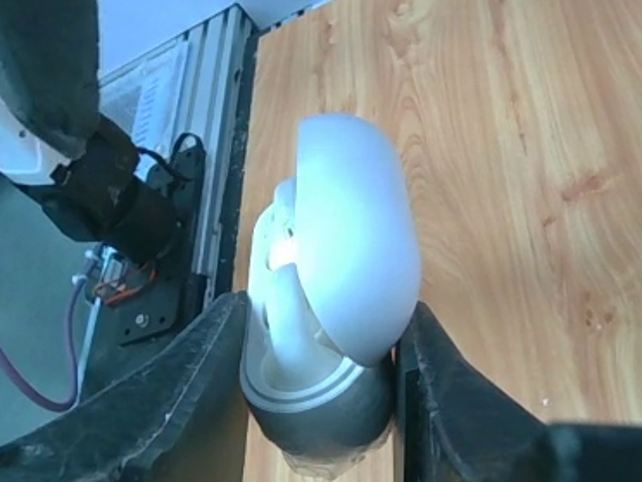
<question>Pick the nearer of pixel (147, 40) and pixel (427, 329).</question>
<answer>pixel (427, 329)</answer>
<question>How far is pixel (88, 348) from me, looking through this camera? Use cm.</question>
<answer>66.1</answer>
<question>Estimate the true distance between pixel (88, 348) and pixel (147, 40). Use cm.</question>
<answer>40.0</answer>
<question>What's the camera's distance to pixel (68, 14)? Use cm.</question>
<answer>13.1</answer>
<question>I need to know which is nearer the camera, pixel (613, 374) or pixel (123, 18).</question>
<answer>pixel (613, 374)</answer>
